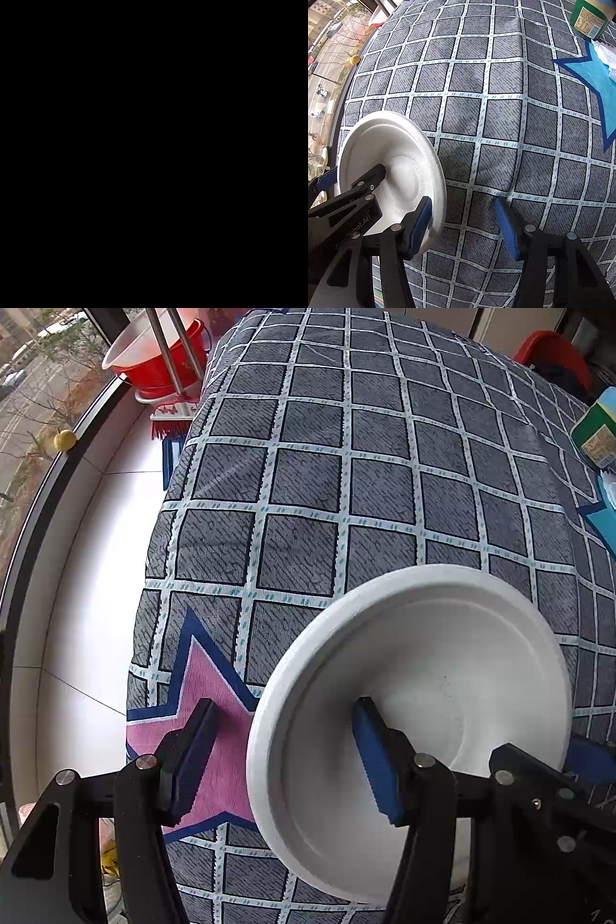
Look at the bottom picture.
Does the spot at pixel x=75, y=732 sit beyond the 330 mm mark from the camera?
Yep
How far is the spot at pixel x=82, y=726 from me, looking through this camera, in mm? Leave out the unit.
666
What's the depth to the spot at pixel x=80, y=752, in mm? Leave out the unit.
650
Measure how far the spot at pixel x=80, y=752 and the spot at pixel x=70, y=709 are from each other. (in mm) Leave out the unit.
149
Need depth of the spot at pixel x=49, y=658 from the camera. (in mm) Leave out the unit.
699
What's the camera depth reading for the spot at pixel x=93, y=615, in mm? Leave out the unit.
719
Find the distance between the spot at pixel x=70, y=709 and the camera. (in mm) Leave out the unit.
674
